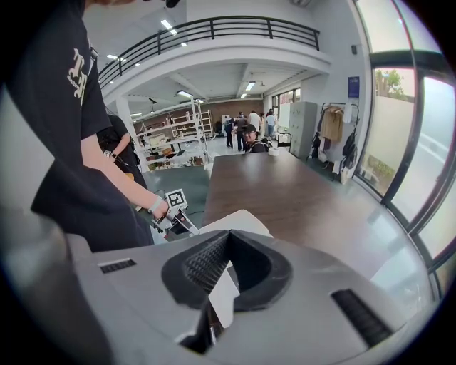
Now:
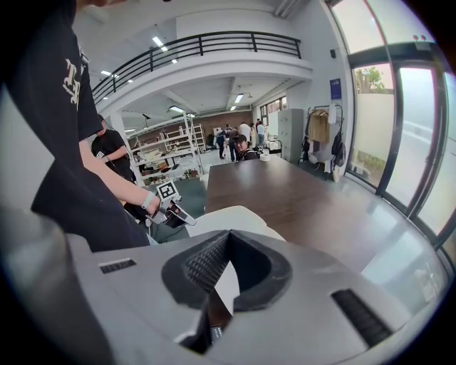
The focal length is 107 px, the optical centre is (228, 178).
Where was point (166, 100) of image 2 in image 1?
[174, 84]
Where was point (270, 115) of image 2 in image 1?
[282, 106]
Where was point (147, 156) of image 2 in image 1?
[152, 141]
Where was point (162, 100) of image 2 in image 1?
[170, 84]
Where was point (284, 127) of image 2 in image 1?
[296, 120]
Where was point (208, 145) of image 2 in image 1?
[215, 132]
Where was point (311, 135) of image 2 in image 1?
[323, 131]
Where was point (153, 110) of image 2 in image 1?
[160, 94]
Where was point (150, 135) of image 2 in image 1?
[156, 119]
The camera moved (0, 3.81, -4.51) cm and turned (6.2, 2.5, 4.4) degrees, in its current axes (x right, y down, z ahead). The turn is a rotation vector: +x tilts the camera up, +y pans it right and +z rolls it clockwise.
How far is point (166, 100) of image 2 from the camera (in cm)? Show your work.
In image 1: (174, 84)
Lens distortion: too large to triangulate
Depth by eye ≈ 325.4 cm
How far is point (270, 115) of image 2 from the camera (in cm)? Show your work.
In image 1: (282, 106)
Lens distortion: too large to triangulate
Depth by eye ≈ 485.2 cm
